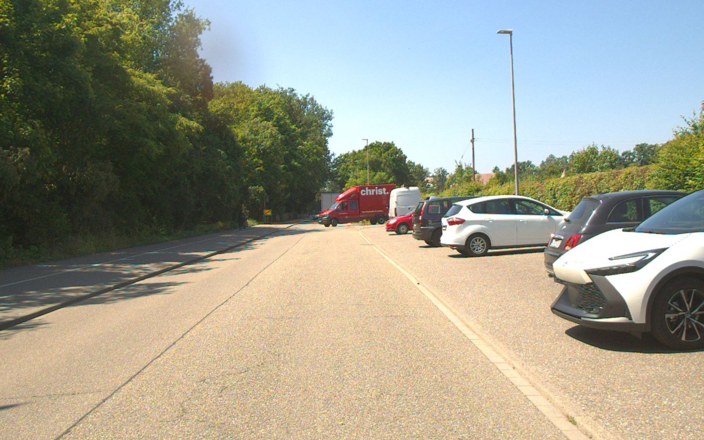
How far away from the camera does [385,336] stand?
8214 mm

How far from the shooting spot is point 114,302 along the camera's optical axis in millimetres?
12540

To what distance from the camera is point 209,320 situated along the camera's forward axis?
961 centimetres

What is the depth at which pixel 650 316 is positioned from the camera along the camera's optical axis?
6865 mm

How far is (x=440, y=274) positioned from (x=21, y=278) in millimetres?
10250

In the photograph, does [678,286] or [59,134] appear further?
[59,134]

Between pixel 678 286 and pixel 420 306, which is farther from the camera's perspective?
pixel 420 306

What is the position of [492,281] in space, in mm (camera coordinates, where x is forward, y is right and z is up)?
(13101, 2637, -1097)

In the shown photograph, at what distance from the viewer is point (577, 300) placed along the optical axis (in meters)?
7.96

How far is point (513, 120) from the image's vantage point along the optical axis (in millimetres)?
29750

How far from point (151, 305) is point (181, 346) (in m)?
4.19

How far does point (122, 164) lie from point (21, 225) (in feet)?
29.5

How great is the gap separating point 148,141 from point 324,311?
24.8 m

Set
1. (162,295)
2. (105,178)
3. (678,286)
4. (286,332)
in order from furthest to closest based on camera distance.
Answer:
(105,178)
(162,295)
(286,332)
(678,286)

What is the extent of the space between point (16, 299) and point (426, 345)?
8.90 m

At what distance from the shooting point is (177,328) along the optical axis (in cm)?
913

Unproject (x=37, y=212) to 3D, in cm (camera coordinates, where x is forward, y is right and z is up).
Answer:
(2405, -1095, 25)

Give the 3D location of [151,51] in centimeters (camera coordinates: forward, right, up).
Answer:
(4823, -1403, 1126)

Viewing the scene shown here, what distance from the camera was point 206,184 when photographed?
5180 cm

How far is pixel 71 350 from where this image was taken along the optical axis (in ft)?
26.7

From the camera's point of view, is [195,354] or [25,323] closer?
[195,354]

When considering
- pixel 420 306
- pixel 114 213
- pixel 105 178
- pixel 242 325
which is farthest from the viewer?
pixel 114 213

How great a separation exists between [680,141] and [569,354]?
492 inches
